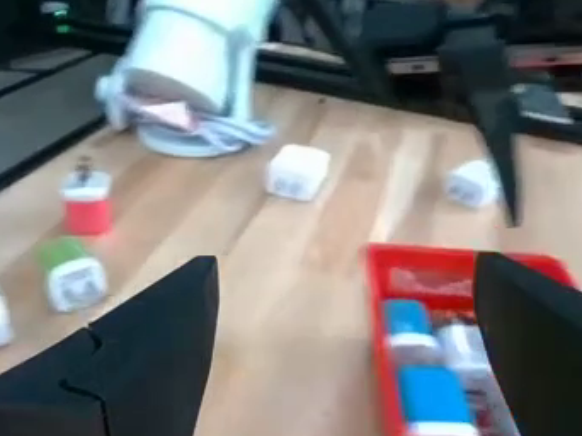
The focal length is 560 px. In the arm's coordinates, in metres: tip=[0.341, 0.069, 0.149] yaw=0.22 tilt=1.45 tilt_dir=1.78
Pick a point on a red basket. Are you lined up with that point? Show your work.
Red basket: at (424, 273)
Where the gripper would land if it went straight down: below the image
Gap right in the image ≈ 0.063 m
Gap up in the image ≈ 0.166 m
Image right, in the arm's axes = (cos(yaw), sin(yaw)) = (cos(0.22), sin(0.22)) = (0.976, 0.218)
Image up, in the arm's axes = (-sin(yaw), cos(yaw)) = (-0.218, 0.976)
Move = gap right * image right + gap up * image up = 0.063 * (0.976, 0.218) + 0.166 * (-0.218, 0.976) = (0.025, 0.176) m
Target = tip + move = (0.341, 0.069) + (0.025, 0.176) = (0.366, 0.245) m
Length of the move = sqrt(0.025^2 + 0.176^2) = 0.178 m
Lined up (within 0.02 m)? 0.178 >= 0.02, so no
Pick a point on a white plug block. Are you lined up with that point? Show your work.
White plug block: at (296, 176)
Where the gripper would land if it went straight down: below the image
Gap right in the image ≈ -0.011 m
Gap up in the image ≈ 0.309 m
Image right, in the arm's axes = (cos(yaw), sin(yaw)) = (cos(0.22), sin(0.22)) = (0.976, 0.218)
Image up, in the arm's axes = (-sin(yaw), cos(yaw)) = (-0.218, 0.976)
Move = gap right * image right + gap up * image up = -0.011 * (0.976, 0.218) + 0.309 * (-0.218, 0.976) = (-0.078, 0.299) m
Target = tip + move = (0.341, 0.069) + (-0.078, 0.299) = (0.263, 0.368) m
Length of the move = sqrt((-0.078)^2 + 0.299^2) = 0.309 m
Lined up (within 0.02 m)? 0.309 >= 0.02, so no
